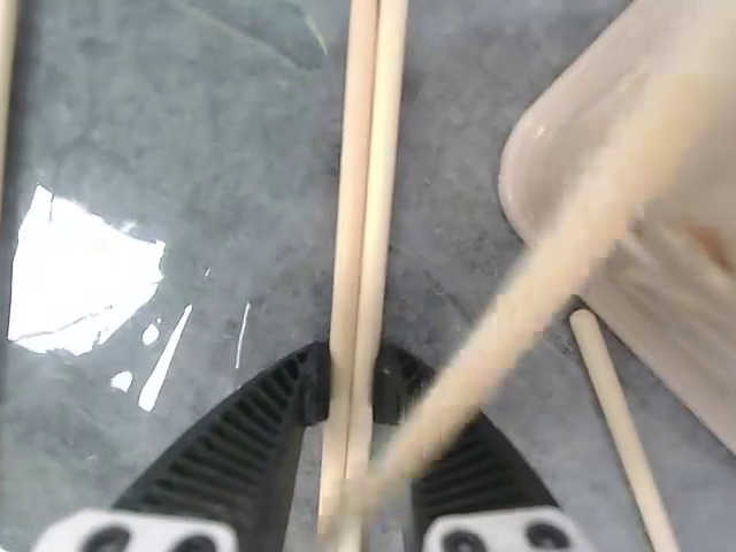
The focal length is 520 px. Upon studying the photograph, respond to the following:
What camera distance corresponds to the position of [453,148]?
112 mm

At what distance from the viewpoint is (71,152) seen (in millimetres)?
110

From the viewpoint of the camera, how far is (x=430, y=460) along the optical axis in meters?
0.094

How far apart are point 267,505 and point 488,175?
3.07 inches

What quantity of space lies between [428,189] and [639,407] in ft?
0.240

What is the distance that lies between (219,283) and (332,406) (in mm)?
38

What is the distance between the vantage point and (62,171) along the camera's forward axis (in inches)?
4.37

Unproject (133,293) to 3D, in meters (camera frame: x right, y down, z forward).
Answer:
(-0.055, 0.004, 0.116)

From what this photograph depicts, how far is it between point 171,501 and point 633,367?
0.335ft

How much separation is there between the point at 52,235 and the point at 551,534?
113mm

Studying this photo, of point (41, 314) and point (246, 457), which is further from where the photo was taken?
point (41, 314)

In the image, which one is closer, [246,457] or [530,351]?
[246,457]

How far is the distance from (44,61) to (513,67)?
9.7 cm

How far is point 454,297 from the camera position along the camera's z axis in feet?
0.388

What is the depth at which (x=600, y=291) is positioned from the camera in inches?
4.62

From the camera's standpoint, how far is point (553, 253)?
116 millimetres

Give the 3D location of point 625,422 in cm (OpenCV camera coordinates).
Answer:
(5.8, 3.5, 12.5)

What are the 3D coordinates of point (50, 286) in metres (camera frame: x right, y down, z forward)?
(-0.073, 0.002, 0.115)

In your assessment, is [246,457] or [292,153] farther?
[292,153]

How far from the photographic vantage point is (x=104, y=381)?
12.0cm

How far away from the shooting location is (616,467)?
0.128 m
